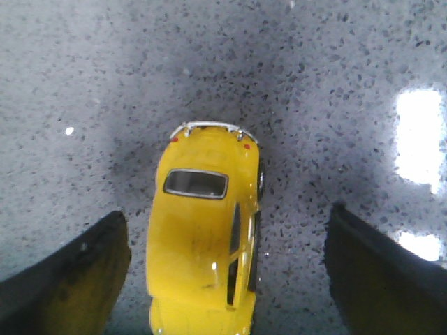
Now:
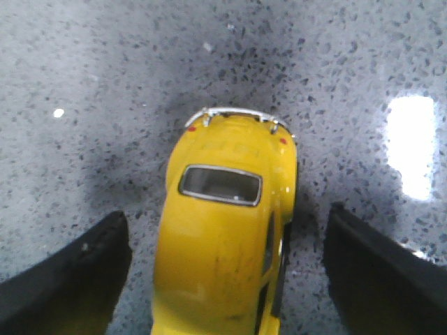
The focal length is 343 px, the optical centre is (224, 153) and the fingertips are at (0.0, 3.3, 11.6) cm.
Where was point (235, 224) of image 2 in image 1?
[207, 214]
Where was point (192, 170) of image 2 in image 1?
[175, 173]
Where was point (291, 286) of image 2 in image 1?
[264, 266]
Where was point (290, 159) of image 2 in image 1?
[253, 160]
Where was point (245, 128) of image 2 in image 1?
[216, 137]
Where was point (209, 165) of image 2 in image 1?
[188, 169]
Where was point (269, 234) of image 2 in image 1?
[236, 221]
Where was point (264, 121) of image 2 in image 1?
[231, 131]
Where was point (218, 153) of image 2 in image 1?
[194, 159]
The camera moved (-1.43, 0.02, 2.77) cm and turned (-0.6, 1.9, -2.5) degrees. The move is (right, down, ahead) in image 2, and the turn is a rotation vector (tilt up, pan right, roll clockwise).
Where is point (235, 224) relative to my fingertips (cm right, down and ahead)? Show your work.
Same point in image 1: (207, 214)
Lens distortion: small
Corrected for the turn = (207, 214) rotated by (0.6, -1.9, 2.5) degrees = (193, 209)
Disparity in x = 193 - 235 = -42 px
Pixels from centre = 193 - 224 = -31 px
Depth = (focal length × move right - pixels from centre × move ahead) / disparity = (343 × (-1.43) - (-31) × 2.77) / (-42) = (-490.49 - (-85.87)) / (-42) = -404.62 / (-42) = 9.6 cm
Right of the camera = (x - centre x) × depth / focal length = (235 - 224) × 9.6 / 343 = 0.3 cm
Down from the camera = (y - centre y) × depth / focal length = (224 - 153) × 9.6 / 343 = 2.0 cm
Offset = (right, down, depth) - fingertips = (0.3, 2.0, 9.6) - (0.0, 3.3, 11.6) = (0.3, -1.3, -2.0) cm
Would closing now pinch that exact spot? no
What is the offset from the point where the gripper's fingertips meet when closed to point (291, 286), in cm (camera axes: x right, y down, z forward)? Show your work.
Same point in image 1: (264, 266)
Lens distortion: small
Corrected for the turn = (264, 266) rotated by (0.6, -1.9, 2.5) degrees = (248, 263)
Disparity in x = 248 - 291 = -43 px
Pixels from centre = 248 - 224 = 24 px
Depth = (focal length × move right - pixels from centre × move ahead) / disparity = (343 × (-1.43) - 24 × 2.77) / (-43) = (-490.49 - 66.48) / (-43) = -556.97 / (-43) = 13.0 cm
Right of the camera = (x - centre x) × depth / focal length = (291 - 224) × 13.0 / 343 = 2.5 cm
Down from the camera = (y - centre y) × depth / focal length = (286 - 153) × 13.0 / 343 = 5.0 cm
Offset = (right, down, depth) - fingertips = (2.5, 5.0, 13.0) - (0.0, 3.3, 11.6) = (2.5, 1.7, 1.4) cm
Would closing now pinch that exact spot? no
